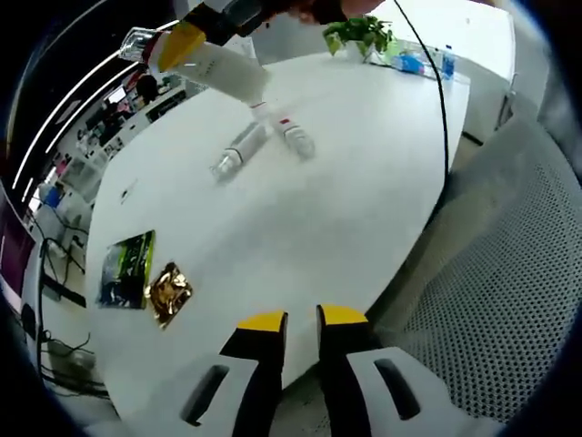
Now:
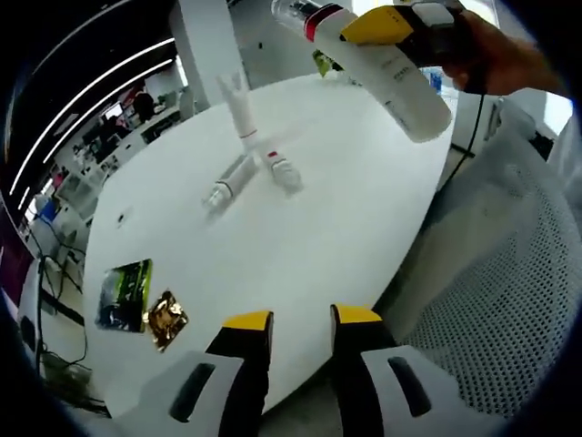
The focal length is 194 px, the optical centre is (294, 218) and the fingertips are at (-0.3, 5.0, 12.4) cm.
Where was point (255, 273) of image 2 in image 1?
[266, 242]
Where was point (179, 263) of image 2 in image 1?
[184, 232]
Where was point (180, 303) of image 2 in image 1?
[184, 274]
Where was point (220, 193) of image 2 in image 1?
[230, 160]
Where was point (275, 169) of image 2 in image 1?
[288, 136]
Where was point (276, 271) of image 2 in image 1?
[289, 241]
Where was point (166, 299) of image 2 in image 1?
[170, 271]
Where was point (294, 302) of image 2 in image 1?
[304, 277]
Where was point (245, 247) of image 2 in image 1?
[255, 213]
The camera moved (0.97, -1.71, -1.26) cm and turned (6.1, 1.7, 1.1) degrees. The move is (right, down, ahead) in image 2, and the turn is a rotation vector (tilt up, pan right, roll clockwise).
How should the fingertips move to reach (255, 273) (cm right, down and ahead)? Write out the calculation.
In image 1: (266, 242)
Lens distortion: too large to triangulate
Depth ≈ 20.2 cm
Right of the camera ≈ -4.2 cm
Down from the camera ≈ 6.0 cm
Offset = (right, down, depth) − fingertips = (-4.2, 6.0, 20.2) − (-0.3, 5.0, 12.4) = (-3.9, 1.0, 7.8) cm
Between the fingers? no
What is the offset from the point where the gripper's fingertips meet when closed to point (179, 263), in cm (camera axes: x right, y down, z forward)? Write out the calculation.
In image 1: (184, 232)
Lens distortion: too large to triangulate
Depth ≈ 22.6 cm
Right of the camera ≈ -15.7 cm
Down from the camera ≈ 6.1 cm
Offset = (right, down, depth) − fingertips = (-15.7, 6.1, 22.6) − (-0.3, 5.0, 12.4) = (-15.4, 1.1, 10.2) cm
Between the fingers? no
